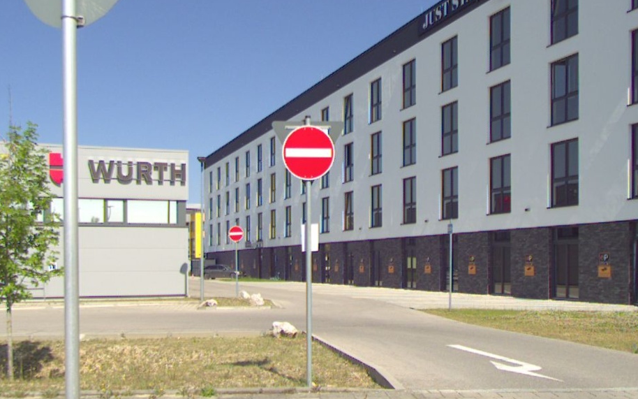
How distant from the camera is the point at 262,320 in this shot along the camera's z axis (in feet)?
67.1

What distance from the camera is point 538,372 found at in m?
8.57

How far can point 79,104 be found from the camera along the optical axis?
2.89 m

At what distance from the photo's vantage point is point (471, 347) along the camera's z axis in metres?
11.9

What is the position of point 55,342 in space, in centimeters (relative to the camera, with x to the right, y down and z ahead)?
(-599, 312, 1521)

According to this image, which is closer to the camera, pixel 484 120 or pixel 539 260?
pixel 539 260

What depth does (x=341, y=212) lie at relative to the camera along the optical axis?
158ft

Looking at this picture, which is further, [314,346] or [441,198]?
[441,198]

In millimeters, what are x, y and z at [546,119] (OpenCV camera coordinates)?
(9217, -3069, 29267)

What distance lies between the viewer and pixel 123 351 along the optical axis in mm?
14195

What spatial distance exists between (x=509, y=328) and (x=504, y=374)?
8.17m

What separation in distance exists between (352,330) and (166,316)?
24.7 ft

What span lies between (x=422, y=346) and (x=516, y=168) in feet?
65.8

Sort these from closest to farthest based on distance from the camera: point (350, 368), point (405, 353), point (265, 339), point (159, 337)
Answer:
1. point (350, 368)
2. point (405, 353)
3. point (265, 339)
4. point (159, 337)

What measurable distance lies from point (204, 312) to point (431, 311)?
24.4 ft

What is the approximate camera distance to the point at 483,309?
885 inches

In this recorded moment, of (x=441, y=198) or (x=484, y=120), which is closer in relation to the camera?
(x=484, y=120)

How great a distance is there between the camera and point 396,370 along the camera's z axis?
28.7ft

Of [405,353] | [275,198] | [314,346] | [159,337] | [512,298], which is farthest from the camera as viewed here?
[275,198]

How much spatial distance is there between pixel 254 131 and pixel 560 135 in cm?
4280

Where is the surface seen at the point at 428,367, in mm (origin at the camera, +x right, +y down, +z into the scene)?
(1423, 2117, 8990)

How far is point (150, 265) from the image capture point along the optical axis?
30984 millimetres

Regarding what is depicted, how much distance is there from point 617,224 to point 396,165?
16.9 meters
